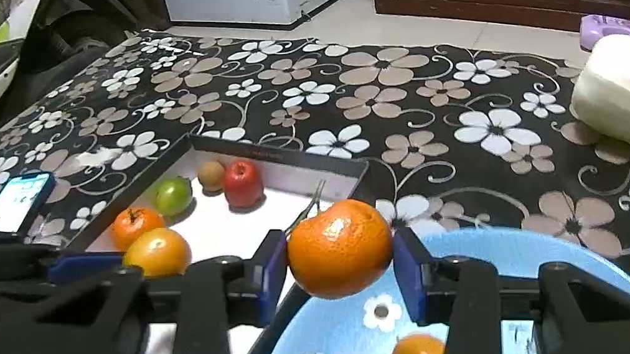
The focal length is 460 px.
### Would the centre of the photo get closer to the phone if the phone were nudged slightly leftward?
no

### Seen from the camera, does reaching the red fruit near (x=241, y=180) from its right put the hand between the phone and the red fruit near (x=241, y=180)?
no

